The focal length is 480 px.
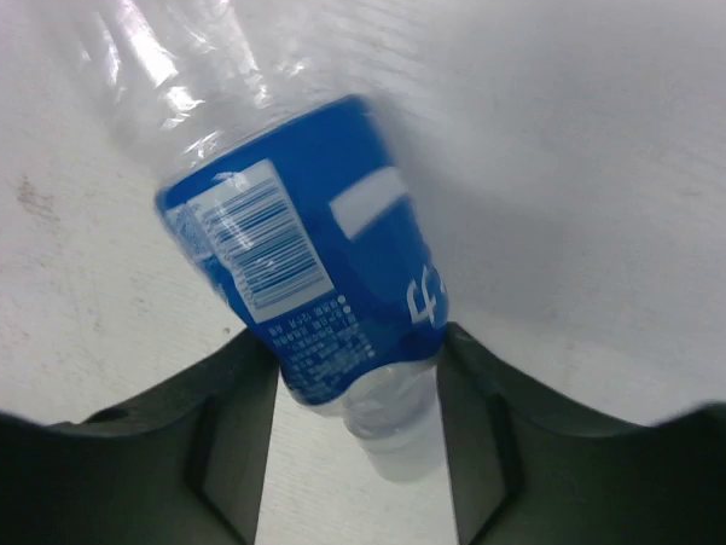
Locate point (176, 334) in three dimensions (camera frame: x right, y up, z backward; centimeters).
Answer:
(-7.8, -2.6, -20.0)

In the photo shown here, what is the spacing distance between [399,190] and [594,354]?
0.108m

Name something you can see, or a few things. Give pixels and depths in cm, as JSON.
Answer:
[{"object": "bottle", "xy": [297, 225], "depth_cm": 10.5}]

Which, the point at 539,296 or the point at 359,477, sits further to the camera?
the point at 359,477

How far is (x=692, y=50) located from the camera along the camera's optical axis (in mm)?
133

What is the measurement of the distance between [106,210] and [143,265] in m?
0.024

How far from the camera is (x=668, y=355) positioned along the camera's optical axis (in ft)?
0.556

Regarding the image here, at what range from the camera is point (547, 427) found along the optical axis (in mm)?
67

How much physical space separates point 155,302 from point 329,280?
0.381ft

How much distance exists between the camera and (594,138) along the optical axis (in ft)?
0.477

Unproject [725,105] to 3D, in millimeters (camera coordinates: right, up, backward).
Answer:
(106, 49, -137)

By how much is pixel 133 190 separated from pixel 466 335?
0.132 metres

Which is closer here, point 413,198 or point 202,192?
point 202,192

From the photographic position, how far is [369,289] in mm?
112

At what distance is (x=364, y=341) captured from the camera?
11.6 centimetres

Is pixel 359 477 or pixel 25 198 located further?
pixel 359 477

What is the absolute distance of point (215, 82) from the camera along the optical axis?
0.156 meters

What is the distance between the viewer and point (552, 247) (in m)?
0.161
